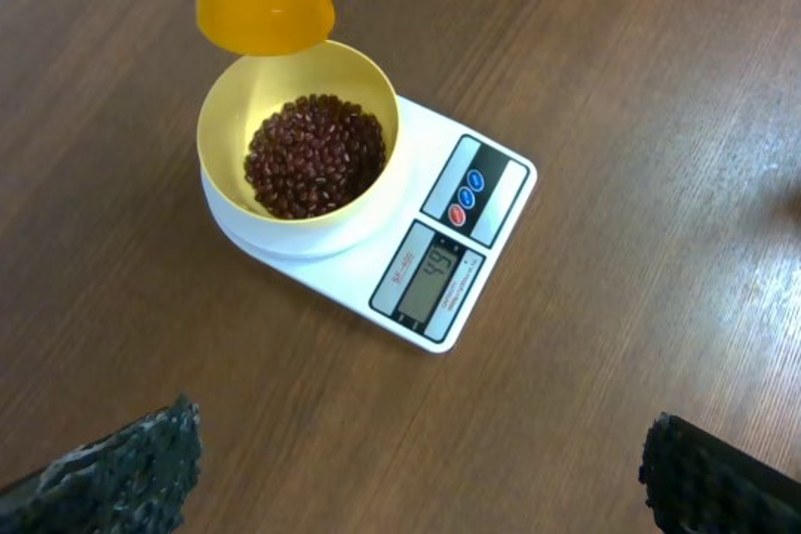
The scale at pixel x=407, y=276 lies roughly 23.0 cm from the fingertips.
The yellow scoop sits 22.8 cm from the gripper's fingertips.
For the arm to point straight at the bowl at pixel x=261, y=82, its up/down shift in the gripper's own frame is 4.4 cm up.
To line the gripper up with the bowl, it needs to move 10.8 cm to the left.
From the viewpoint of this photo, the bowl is 30.8 cm away.
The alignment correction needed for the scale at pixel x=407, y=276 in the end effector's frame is 1.5 cm to the left and 7.5 cm down.
